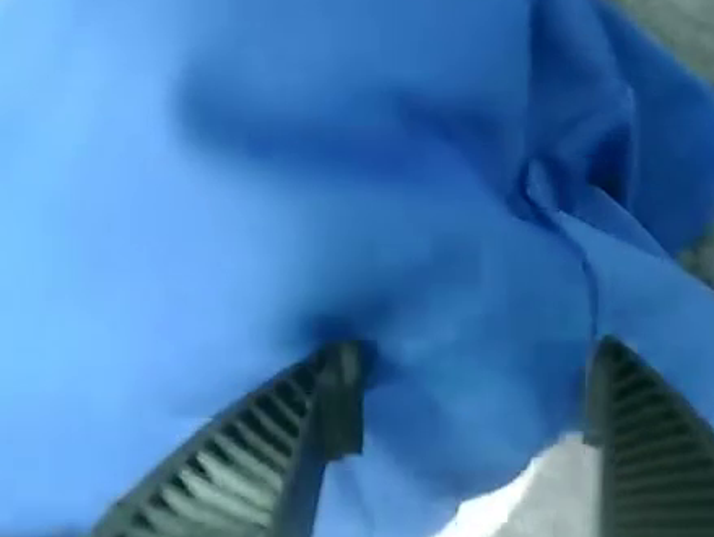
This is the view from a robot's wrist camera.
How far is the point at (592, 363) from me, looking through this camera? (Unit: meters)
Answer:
0.124 meters.
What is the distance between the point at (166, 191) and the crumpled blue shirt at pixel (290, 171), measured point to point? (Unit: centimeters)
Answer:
roughly 2.0 centimeters
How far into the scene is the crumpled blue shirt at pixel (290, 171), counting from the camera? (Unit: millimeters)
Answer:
Around 118 millimeters.
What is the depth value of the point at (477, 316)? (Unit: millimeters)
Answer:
Looks like 123 millimeters.
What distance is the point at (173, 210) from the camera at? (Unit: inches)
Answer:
I'd estimate 4.7 inches.
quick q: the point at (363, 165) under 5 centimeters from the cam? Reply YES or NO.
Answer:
NO
